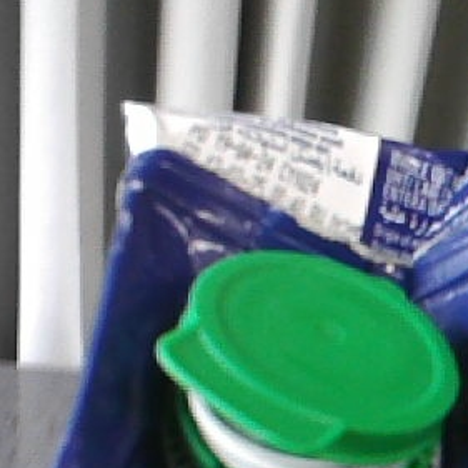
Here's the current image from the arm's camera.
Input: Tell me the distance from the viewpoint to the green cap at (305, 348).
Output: 8.0 centimeters
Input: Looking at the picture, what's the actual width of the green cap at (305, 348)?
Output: 2.7 centimeters
